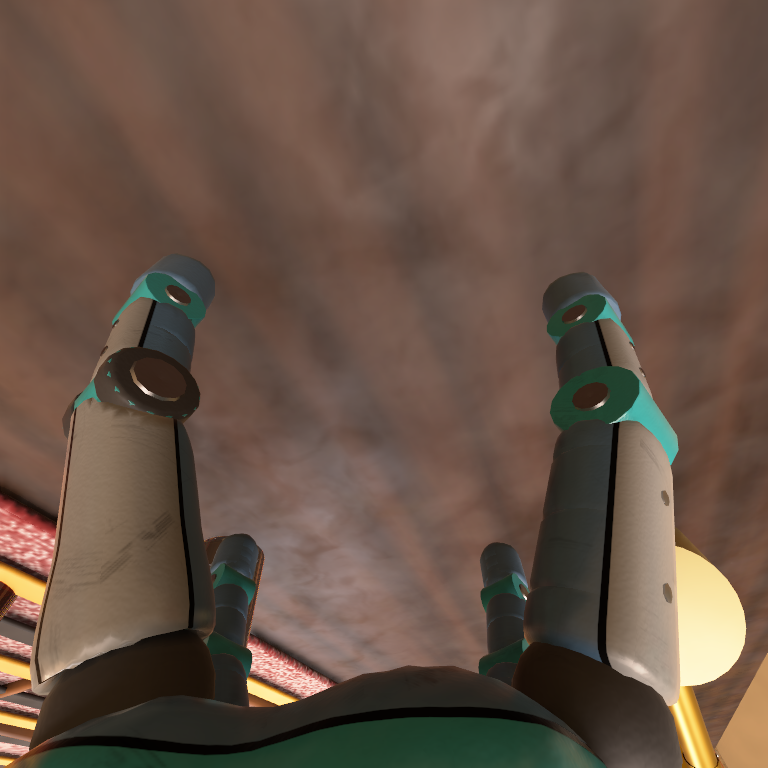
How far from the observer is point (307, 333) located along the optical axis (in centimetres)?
15.9

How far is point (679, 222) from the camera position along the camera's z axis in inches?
5.59

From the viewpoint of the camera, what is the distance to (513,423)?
7.81 inches

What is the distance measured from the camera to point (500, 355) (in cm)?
17.2

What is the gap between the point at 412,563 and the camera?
276 mm

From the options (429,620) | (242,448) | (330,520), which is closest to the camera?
(242,448)

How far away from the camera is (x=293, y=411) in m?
0.18

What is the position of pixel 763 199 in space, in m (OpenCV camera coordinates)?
(0.144, -0.070, 0.139)

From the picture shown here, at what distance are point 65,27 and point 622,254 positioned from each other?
0.20 m

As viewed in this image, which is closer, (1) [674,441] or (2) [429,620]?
(1) [674,441]

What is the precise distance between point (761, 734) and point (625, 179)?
320.5cm

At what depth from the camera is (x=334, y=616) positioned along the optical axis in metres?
0.32

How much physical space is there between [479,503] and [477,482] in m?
0.02

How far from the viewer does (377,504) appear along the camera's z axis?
9.11 inches

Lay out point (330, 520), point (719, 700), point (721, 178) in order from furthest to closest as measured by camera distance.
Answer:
1. point (719, 700)
2. point (330, 520)
3. point (721, 178)

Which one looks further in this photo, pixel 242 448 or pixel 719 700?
pixel 719 700

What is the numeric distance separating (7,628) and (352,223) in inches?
14.30

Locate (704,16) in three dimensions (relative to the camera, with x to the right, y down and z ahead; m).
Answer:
(0.094, -0.108, 0.108)

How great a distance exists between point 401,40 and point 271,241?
0.238 feet

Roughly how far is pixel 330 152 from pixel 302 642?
39.6 cm

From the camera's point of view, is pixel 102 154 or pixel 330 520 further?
pixel 330 520

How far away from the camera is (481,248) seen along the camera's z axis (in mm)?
142

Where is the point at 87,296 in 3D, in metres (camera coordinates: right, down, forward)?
(-0.116, -0.034, 0.143)
